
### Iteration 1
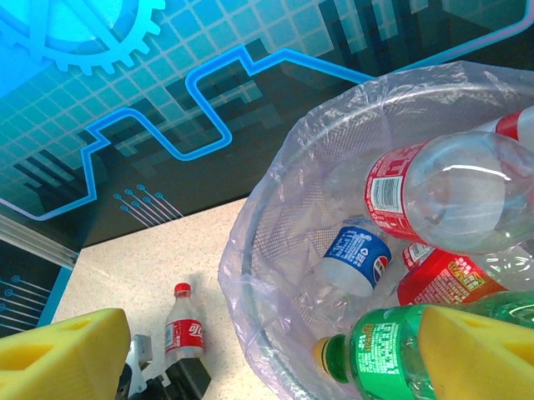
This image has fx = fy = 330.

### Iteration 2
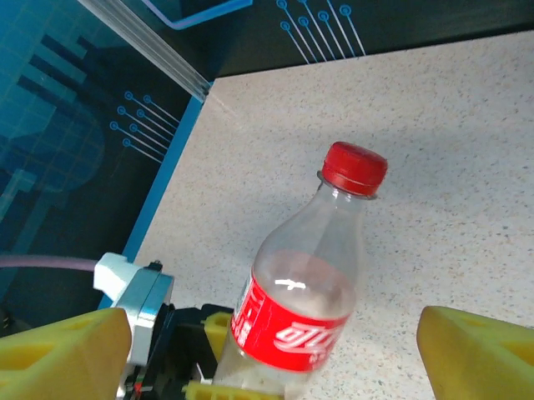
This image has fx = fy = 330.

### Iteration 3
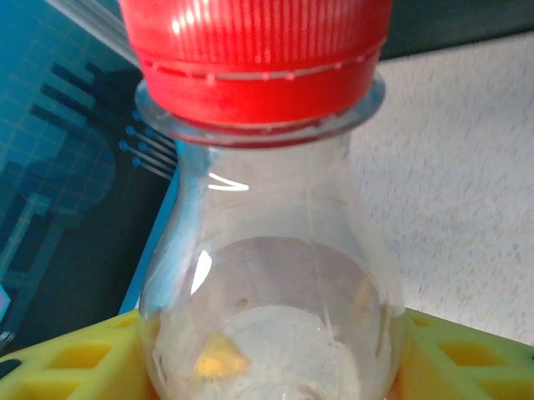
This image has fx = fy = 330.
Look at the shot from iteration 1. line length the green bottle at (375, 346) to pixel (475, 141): 12 centimetres
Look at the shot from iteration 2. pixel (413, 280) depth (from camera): 36 centimetres
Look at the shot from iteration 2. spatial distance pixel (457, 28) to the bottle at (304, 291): 45 centimetres
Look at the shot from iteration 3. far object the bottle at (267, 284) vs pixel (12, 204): pixel (12, 204)
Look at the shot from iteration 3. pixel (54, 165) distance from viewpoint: 61 centimetres
